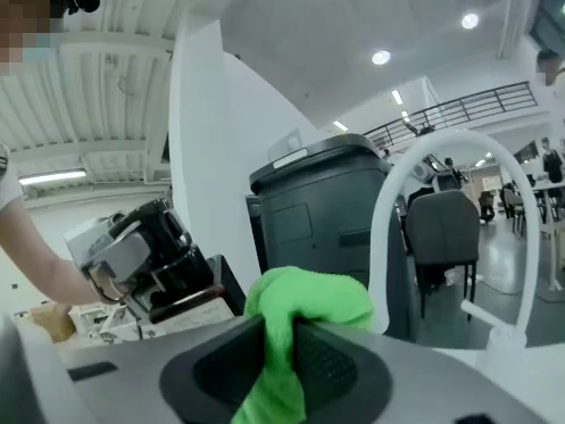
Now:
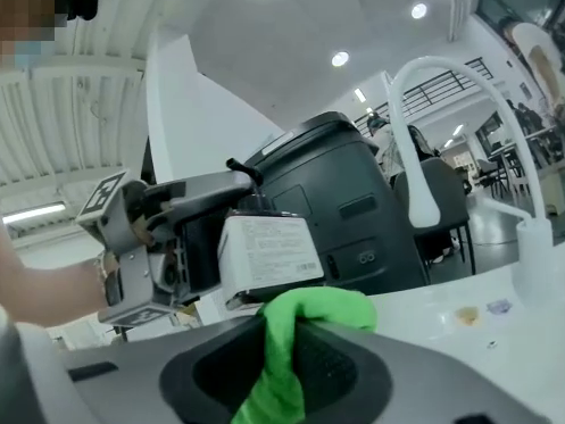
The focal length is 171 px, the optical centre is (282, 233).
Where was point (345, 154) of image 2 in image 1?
[357, 179]
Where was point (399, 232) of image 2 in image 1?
[395, 270]
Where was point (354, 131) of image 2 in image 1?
[372, 156]
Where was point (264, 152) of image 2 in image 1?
[275, 165]
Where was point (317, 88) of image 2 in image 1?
[354, 83]
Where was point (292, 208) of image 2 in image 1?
[293, 226]
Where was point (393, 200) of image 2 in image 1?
[398, 234]
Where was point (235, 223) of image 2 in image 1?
[197, 314]
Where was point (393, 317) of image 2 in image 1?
hidden
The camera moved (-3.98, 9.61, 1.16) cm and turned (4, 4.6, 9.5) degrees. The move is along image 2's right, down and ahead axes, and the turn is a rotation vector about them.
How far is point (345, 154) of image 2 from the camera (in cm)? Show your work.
In image 1: (357, 179)
Lens distortion: too large to triangulate
Estimated depth ≈ 51.4 cm
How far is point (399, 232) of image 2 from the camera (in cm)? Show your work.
In image 1: (395, 270)
Lens distortion: too large to triangulate
Estimated depth ≈ 48.1 cm
